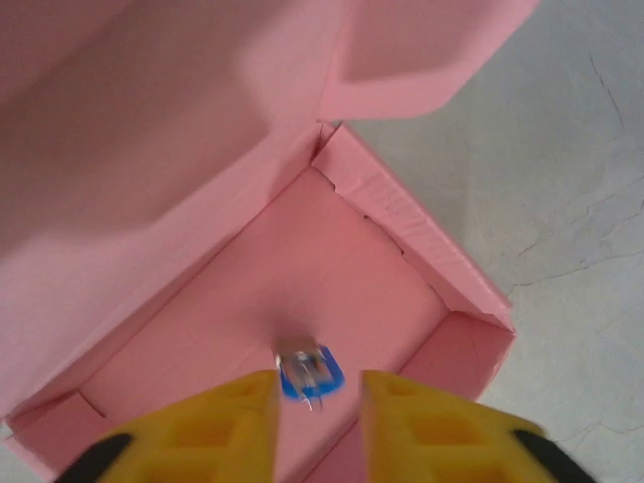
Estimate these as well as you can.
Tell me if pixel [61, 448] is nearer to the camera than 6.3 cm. No.
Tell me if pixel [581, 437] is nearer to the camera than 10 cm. No.
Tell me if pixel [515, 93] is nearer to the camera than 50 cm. Yes.
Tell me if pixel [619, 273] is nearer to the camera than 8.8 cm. No.
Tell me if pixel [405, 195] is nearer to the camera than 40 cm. Yes.
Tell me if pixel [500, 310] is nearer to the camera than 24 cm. Yes.
